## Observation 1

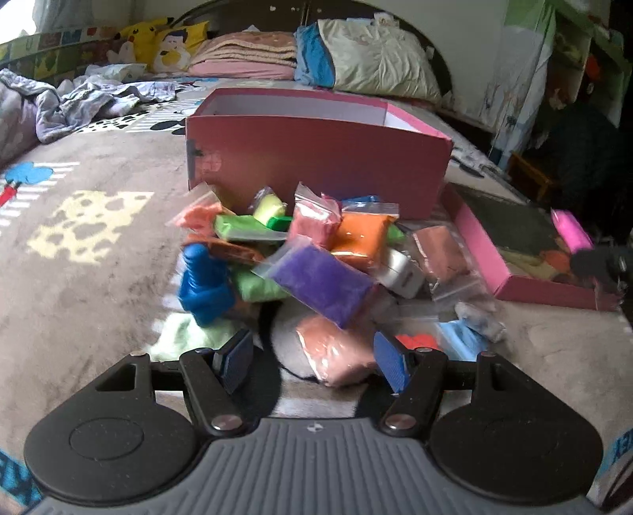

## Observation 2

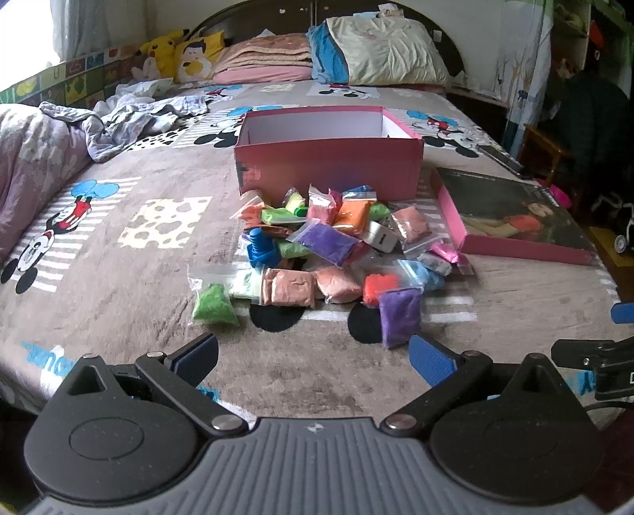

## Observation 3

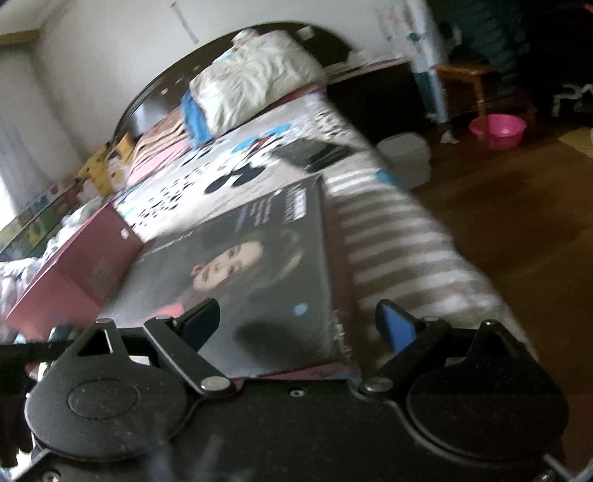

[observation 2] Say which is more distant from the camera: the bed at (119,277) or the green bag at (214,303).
The bed
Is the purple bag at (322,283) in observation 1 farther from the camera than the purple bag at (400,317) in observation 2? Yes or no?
No
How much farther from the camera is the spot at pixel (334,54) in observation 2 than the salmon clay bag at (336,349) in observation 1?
97.0cm
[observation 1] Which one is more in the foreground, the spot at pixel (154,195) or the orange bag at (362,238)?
The orange bag at (362,238)
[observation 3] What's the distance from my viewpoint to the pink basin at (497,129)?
100.8cm
